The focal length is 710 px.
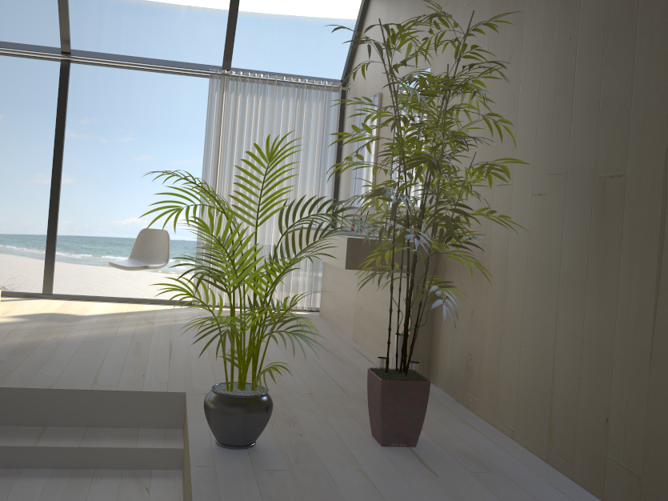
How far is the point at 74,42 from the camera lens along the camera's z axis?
1535 centimetres

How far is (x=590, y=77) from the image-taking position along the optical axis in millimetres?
2632

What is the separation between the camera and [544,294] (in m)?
2.87

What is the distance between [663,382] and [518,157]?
1272 mm

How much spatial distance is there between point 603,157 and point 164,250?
4071mm

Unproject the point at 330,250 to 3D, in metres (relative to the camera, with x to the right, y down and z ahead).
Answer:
(-0.02, 0.00, 4.27)

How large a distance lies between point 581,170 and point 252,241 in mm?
3992

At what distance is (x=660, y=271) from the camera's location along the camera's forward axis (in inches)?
87.2

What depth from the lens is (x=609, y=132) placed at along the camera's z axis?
2.50m

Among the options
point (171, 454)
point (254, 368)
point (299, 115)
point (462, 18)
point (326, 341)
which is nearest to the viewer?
point (254, 368)

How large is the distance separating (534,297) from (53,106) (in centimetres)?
1459

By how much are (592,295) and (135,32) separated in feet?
49.8

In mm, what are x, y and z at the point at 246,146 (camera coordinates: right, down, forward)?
(-774, -926, 6220)

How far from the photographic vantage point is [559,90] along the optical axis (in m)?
2.84

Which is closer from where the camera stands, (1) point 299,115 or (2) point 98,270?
(1) point 299,115

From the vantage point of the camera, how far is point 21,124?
15.0 m

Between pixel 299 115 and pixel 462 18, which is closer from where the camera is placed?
pixel 462 18

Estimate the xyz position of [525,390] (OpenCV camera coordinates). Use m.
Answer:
(0.79, 0.58, 2.99)

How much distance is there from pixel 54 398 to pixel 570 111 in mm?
2549

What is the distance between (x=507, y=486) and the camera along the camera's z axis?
2.50 meters

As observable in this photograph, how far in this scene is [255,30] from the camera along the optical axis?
16202 mm

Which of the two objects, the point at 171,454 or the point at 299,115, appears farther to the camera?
the point at 299,115

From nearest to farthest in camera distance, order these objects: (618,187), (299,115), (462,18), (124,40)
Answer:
(618,187), (462,18), (299,115), (124,40)
